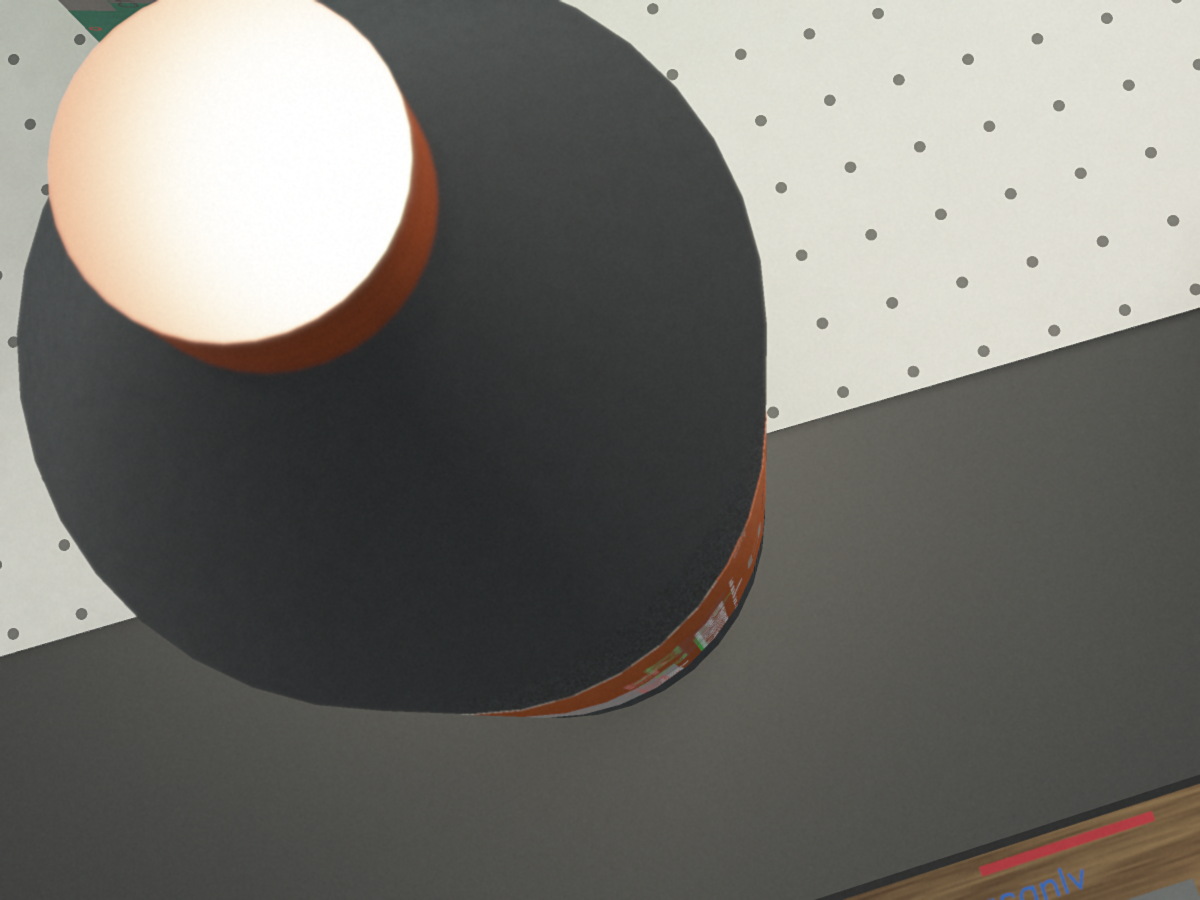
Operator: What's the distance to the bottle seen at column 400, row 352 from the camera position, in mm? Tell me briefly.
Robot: 205mm.
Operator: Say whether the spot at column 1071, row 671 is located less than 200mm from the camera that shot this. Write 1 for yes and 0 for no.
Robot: 0
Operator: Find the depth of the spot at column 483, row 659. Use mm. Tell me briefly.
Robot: Its depth is about 249mm.
